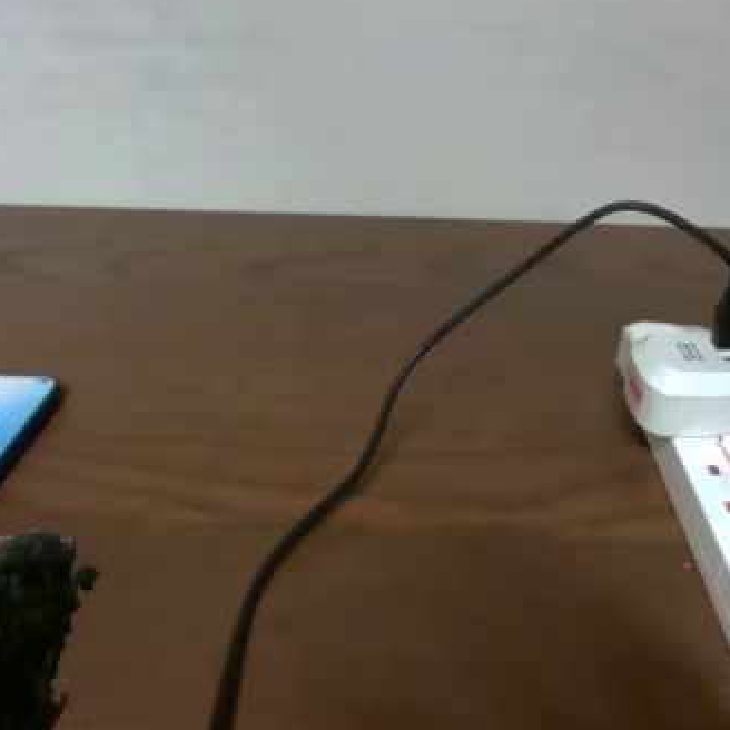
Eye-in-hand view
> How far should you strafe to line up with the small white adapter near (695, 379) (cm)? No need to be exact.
Approximately 13 centimeters right.
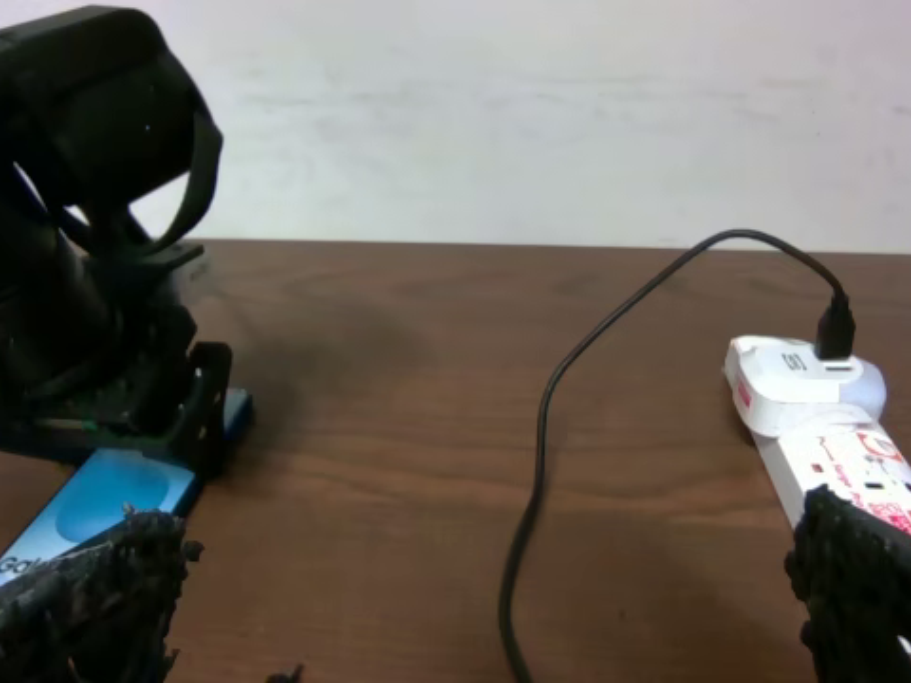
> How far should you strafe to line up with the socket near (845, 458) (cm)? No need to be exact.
Approximately 19 centimeters right.
